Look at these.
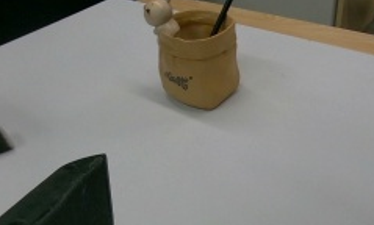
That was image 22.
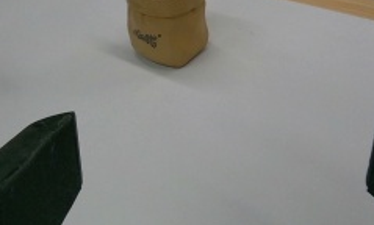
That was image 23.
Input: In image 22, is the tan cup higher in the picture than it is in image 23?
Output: no
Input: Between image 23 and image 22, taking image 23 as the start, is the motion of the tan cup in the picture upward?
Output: no
